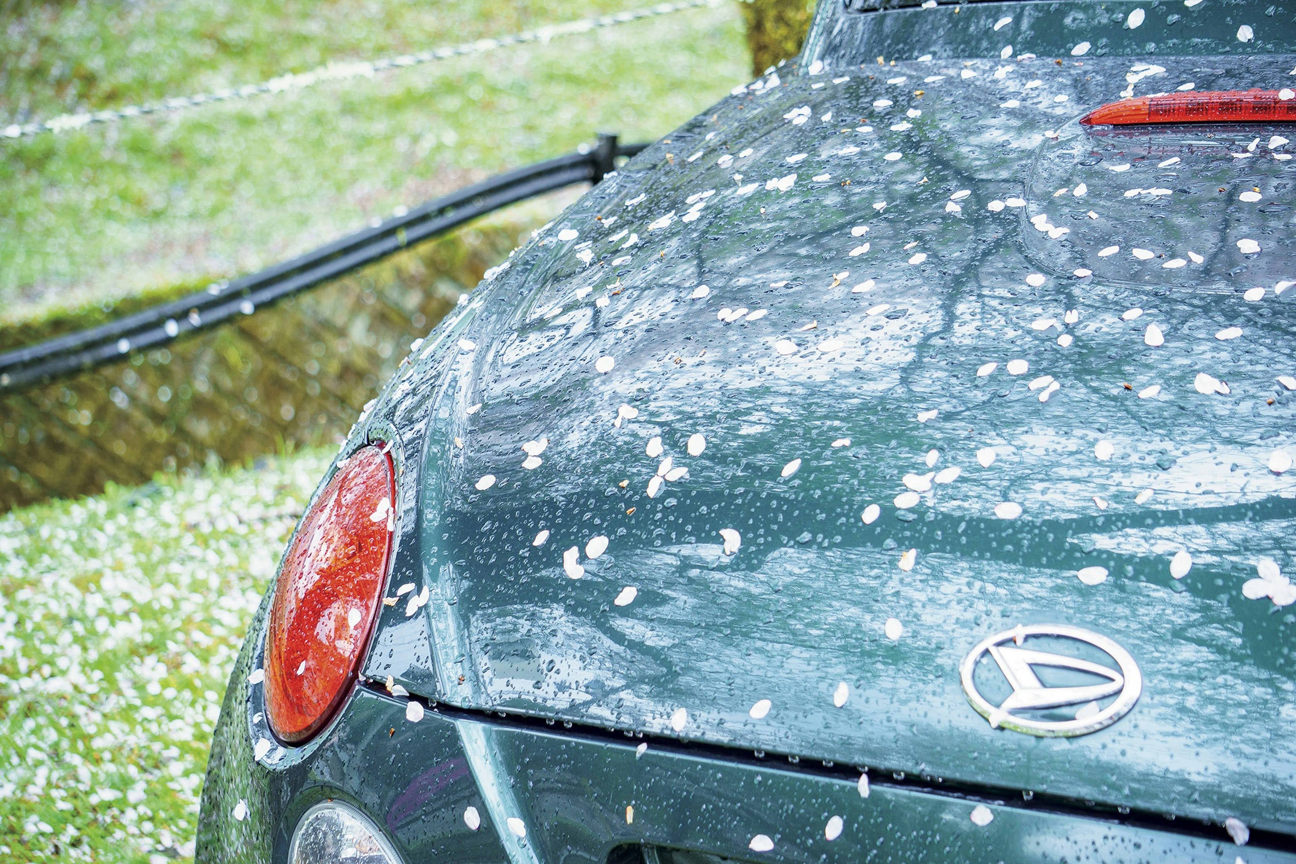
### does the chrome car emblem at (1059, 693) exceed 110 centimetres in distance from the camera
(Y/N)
N

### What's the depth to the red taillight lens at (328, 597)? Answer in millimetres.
It's roughly 1007 millimetres from the lens.

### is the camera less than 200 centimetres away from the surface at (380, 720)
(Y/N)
Y

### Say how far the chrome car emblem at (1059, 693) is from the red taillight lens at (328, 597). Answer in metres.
I'd say 0.488 metres.

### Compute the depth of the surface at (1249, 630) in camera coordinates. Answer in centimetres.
That's 78.3 centimetres.

